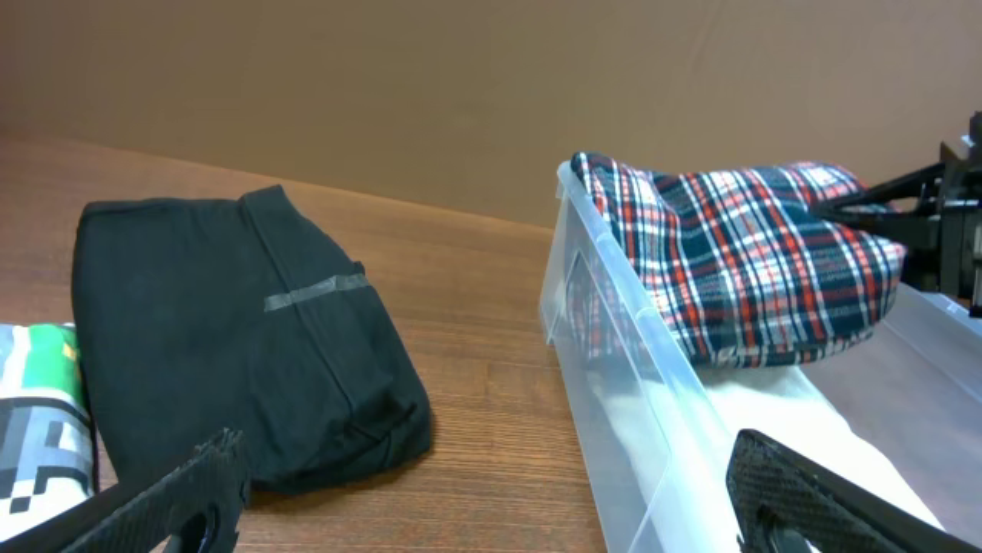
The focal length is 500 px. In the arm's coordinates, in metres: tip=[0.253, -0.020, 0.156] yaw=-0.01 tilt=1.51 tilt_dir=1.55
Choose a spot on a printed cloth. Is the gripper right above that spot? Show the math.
Printed cloth: pixel (46, 427)
Spot straight below the gripper: below the image
Error right in the image ≈ -0.178 m
Error up in the image ≈ 0.098 m
Image right, in the arm's axes = (cos(yaw), sin(yaw)) = (cos(-0.01), sin(-0.01)) = (1.000, -0.010)
Image up, in the arm's axes = (-sin(yaw), cos(yaw)) = (0.010, 1.000)
Move = error right * image right + error up * image up = -0.178 * (1.000, -0.010) + 0.098 * (0.010, 1.000) = (-0.177, 0.100) m
New position = tip + move = (0.253, -0.020) + (-0.177, 0.100) = (0.076, 0.080) m
Distance to move = sqrt((-0.177)^2 + 0.100^2) = 0.203 m
Lined up (within 0.02 m)? 0.203 >= 0.02, so no
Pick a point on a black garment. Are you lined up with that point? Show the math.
Black garment: pixel (212, 355)
Spot straight below the gripper: below the image
Error right in the image ≈ -0.129 m
Error up in the image ≈ 0.152 m
Image right, in the arm's axes = (cos(yaw), sin(yaw)) = (cos(-0.01), sin(-0.01)) = (1.000, -0.010)
Image up, in the arm's axes = (-sin(yaw), cos(yaw)) = (0.010, 1.000)
Move = error right * image right + error up * image up = -0.129 * (1.000, -0.010) + 0.152 * (0.010, 1.000) = (-0.127, 0.153) m
New position = tip + move = (0.253, -0.020) + (-0.127, 0.153) = (0.126, 0.133) m
Distance to move = sqrt((-0.127)^2 + 0.153^2) = 0.199 m
Lined up (within 0.02 m)? 0.199 >= 0.02, so no
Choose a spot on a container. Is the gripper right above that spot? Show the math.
Container: pixel (663, 398)
Spot straight below the gripper: below the image
Error right in the image ≈ 0.084 m
Error up in the image ≈ 0.087 m
Image right, in the arm's axes = (cos(yaw), sin(yaw)) = (cos(-0.01), sin(-0.01)) = (1.000, -0.010)
Image up, in the arm's axes = (-sin(yaw), cos(yaw)) = (0.010, 1.000)
Move = error right * image right + error up * image up = 0.084 * (1.000, -0.010) + 0.087 * (0.010, 1.000) = (0.085, 0.086) m
New position = tip + move = (0.253, -0.020) + (0.085, 0.086) = (0.338, 0.066) m
Distance to move = sqrt(0.085^2 + 0.086^2) = 0.121 m
Lined up (within 0.02 m)? 0.121 >= 0.02, so no
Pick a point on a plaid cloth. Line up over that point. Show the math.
Plaid cloth: pixel (769, 281)
Spot straight below the gripper: below the image
Error right in the image ≈ 0.197 m
Error up in the image ≈ 0.215 m
Image right, in the arm's axes = (cos(yaw), sin(yaw)) = (cos(-0.01), sin(-0.01)) = (1.000, -0.010)
Image up, in the arm's axes = (-sin(yaw), cos(yaw)) = (0.010, 1.000)
Move = error right * image right + error up * image up = 0.197 * (1.000, -0.010) + 0.215 * (0.010, 1.000) = (0.199, 0.213) m
New position = tip + move = (0.253, -0.020) + (0.199, 0.213) = (0.452, 0.193) m
Distance to move = sqrt(0.199^2 + 0.213^2) = 0.291 m
Already lined up (within 0.02 m)? 0.291 >= 0.02, so no
